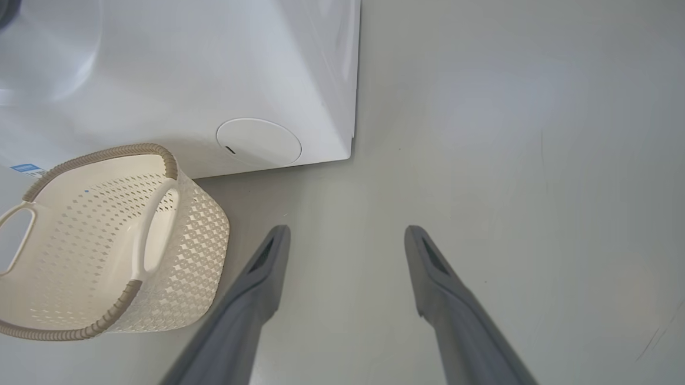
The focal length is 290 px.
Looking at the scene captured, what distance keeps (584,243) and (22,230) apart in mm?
694

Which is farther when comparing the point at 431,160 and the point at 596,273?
the point at 431,160

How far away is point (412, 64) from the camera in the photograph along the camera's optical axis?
0.46 metres

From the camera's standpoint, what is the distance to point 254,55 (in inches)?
9.71

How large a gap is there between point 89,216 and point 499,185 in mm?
594

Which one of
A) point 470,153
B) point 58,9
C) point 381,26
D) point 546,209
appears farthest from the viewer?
point 381,26

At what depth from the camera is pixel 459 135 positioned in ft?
1.24

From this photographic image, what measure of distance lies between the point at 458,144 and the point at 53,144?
0.55 meters

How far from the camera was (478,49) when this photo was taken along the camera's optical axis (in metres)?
0.43

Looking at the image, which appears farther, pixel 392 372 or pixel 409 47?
pixel 409 47

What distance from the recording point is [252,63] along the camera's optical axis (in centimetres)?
25.4

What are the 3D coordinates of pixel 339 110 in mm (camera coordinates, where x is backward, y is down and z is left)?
(-352, -100, 4)

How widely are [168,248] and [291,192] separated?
17.6 cm

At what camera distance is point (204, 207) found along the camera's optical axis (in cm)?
35.5

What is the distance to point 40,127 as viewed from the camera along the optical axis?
1.121ft

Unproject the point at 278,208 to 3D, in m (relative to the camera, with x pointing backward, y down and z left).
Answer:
(-0.416, 0.023, 0.093)

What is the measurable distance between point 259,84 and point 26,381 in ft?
2.03

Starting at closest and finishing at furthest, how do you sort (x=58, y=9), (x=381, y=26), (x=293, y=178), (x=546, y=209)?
(x=58, y=9) < (x=546, y=209) < (x=293, y=178) < (x=381, y=26)

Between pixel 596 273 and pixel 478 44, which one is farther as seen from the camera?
pixel 478 44

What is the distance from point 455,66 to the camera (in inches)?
16.86

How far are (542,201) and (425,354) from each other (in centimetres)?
20.5

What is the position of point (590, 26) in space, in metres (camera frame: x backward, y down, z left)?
(-0.388, -0.233, -0.348)

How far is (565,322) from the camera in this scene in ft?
0.87
